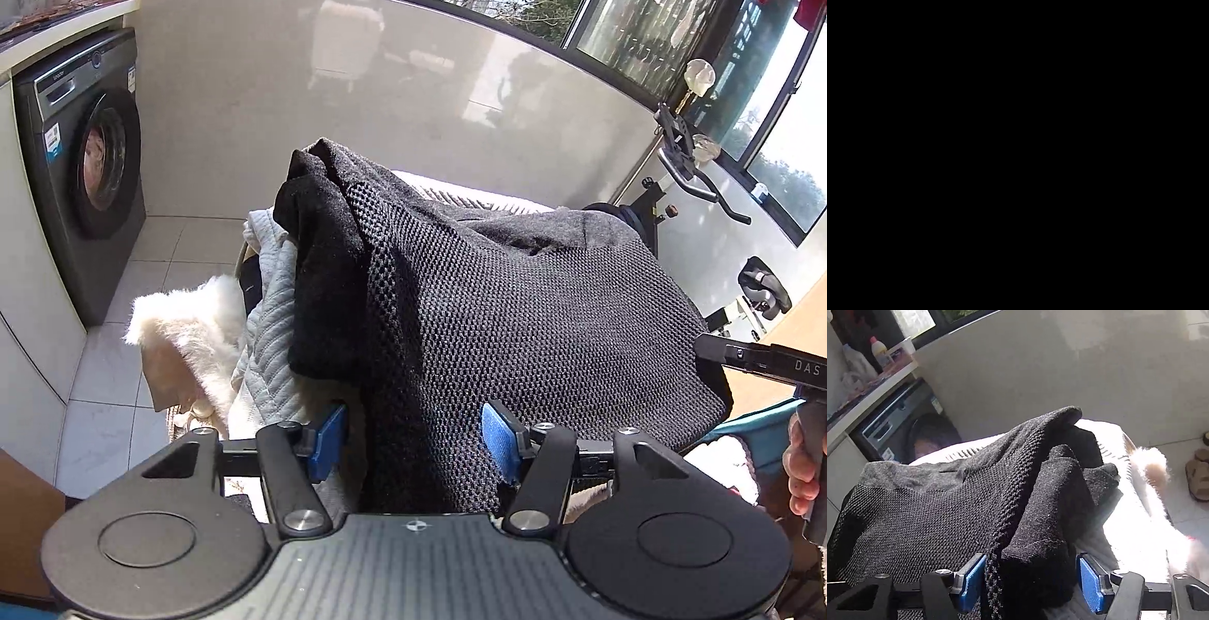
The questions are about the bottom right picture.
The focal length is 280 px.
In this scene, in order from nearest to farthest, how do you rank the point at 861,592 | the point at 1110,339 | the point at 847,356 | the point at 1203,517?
the point at 861,592
the point at 1203,517
the point at 1110,339
the point at 847,356

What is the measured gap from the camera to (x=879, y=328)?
4.962 ft

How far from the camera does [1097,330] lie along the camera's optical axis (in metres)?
1.224

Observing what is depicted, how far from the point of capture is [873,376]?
1658 mm

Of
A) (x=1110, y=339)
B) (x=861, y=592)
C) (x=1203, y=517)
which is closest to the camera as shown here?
(x=861, y=592)

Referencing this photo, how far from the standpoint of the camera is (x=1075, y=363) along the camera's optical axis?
1.364 meters

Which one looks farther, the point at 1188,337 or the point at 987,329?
the point at 987,329

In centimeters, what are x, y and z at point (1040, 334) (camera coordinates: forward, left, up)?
(130.6, -11.0, 66.3)

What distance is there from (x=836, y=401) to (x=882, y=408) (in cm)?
62.8

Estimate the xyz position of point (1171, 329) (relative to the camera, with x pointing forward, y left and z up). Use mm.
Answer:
(1104, -731, 686)

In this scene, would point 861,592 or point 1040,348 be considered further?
point 1040,348

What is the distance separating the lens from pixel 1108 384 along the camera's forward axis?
1.395 meters

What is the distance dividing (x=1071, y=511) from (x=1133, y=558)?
0.188 feet

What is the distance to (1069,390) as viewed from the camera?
1472 mm

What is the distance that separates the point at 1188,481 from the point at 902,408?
4.986 feet

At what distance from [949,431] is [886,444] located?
0.522m

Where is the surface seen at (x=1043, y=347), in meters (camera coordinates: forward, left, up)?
(1.351, -0.126, 0.605)

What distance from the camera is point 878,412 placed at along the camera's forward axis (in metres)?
1.218

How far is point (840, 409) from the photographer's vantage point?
1342 millimetres

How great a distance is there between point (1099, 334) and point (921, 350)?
1007 mm

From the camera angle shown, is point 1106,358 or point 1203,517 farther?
point 1106,358

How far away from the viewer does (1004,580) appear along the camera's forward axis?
128mm

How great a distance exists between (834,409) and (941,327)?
0.831 metres
